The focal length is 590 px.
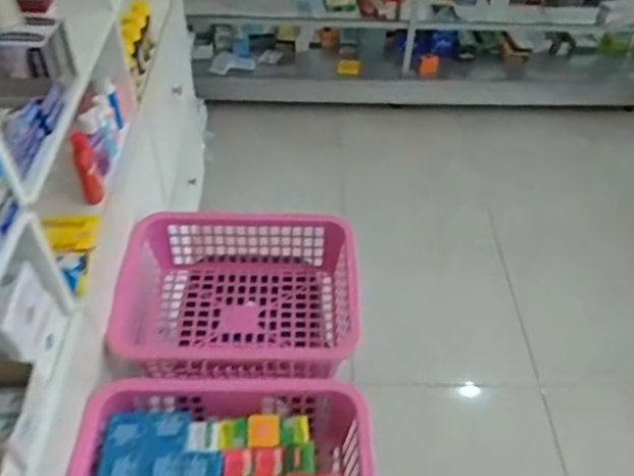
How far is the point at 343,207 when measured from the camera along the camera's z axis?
2.277 metres

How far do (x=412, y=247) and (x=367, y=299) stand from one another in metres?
0.327

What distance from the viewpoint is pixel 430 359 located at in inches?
91.72

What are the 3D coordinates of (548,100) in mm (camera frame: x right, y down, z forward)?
(939, -556, 2389)

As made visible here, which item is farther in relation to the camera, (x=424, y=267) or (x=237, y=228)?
(x=424, y=267)

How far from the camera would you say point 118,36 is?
108.5 centimetres

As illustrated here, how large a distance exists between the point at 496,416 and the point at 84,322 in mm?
1559

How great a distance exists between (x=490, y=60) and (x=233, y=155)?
1080 millimetres

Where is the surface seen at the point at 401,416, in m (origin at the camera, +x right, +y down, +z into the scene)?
(0.302, 0.635, 2.101)

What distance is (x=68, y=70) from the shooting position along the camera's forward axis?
0.842 m

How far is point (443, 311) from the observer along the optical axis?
227.5 cm

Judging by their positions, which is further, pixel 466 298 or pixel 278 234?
pixel 466 298

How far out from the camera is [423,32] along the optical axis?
2.303 meters

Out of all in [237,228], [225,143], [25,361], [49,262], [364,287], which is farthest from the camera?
[364,287]

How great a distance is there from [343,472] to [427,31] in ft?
6.041

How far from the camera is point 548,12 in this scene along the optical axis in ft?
7.078

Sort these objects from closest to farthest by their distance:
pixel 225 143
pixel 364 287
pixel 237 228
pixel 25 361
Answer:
pixel 25 361 → pixel 237 228 → pixel 225 143 → pixel 364 287

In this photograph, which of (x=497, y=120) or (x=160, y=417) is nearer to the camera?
(x=160, y=417)

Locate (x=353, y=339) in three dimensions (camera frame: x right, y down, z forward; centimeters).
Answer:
(6.0, 16.4, 95.4)

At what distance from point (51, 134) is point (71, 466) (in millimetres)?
445

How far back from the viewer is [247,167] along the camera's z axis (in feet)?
7.279

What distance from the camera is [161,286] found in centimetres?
115.6

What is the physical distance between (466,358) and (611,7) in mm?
1367
